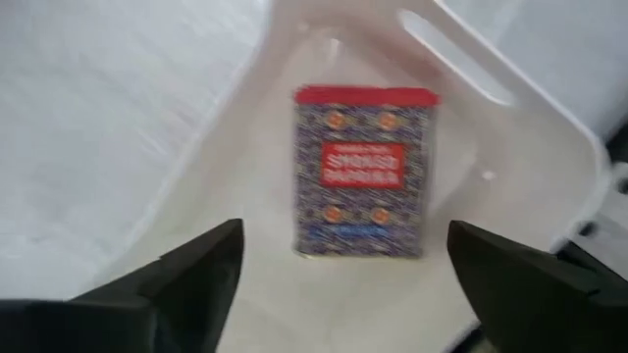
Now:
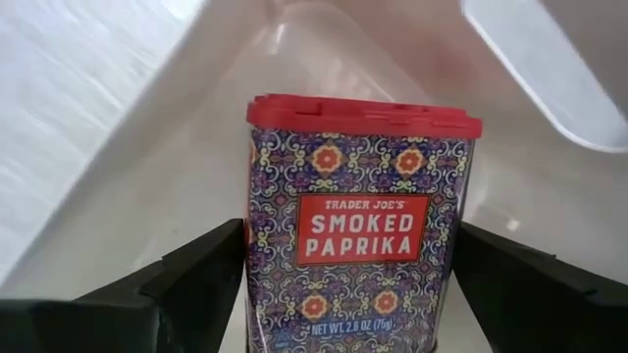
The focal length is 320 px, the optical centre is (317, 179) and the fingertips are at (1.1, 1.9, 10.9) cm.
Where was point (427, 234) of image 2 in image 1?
[405, 170]
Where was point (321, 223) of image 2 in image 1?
[335, 160]
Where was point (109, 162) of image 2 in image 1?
[217, 135]
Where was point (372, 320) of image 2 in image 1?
[370, 226]
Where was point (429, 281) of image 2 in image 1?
[409, 203]
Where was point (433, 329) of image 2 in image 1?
[417, 240]
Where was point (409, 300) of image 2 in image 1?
[395, 215]
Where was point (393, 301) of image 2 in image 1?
[384, 215]
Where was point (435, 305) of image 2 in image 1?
[416, 221]
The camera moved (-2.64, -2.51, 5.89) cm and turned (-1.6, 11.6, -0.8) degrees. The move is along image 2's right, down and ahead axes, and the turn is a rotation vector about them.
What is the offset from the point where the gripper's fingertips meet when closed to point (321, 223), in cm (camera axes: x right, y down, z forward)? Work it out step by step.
Same point in image 1: (335, 160)
Lens distortion: small
Without the rotation = (335, 160) rotated by (1.6, -11.6, 0.8) degrees = (270, 151)
Disparity in y = 151 - 223 = -72 px
Pixels from centre = 151 - 179 = -28 px
Depth = (focal length * move down - pixels from centre * move ahead) / disparity = (320 * (-2.51) - (-28) * 5.89) / (-72) = (-803.2 - (-164.92)) / (-72) = -638.28 / (-72) = 8.9 cm
Right of the camera = (x - centre x) * depth / focal length = (321 - 317) * 8.9 / 320 = 0.1 cm
Down from the camera = (y - centre y) * depth / focal length = (223 - 179) * 8.9 / 320 = 1.2 cm
From the fingertips = (right, down, depth) - fingertips = (0.1, 1.2, 8.9) - (1.1, 1.9, 10.9) = (-1.0, -0.7, -2.0) cm
Between the fingers? maybe
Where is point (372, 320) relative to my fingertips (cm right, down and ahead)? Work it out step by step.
Same point in image 1: (370, 226)
Lens distortion: small
Without the rotation = (370, 226) rotated by (1.6, -11.6, 0.8) degrees = (304, 217)
Disparity in y = 217 - 320 = -103 px
Pixels from centre = 217 - 179 = 38 px
Depth = (focal length * move down - pixels from centre * move ahead) / disparity = (320 * (-2.51) - 38 * 5.89) / (-103) = (-803.2 - 223.82) / (-103) = -1027.02 / (-103) = 10.0 cm
Right of the camera = (x - centre x) * depth / focal length = (372 - 317) * 10.0 / 320 = 1.7 cm
Down from the camera = (y - centre y) * depth / focal length = (320 - 179) * 10.0 / 320 = 4.4 cm
From the fingertips = (right, down, depth) - fingertips = (1.7, 4.4, 10.0) - (1.1, 1.9, 10.9) = (0.6, 2.5, -0.9) cm
Between the fingers? no
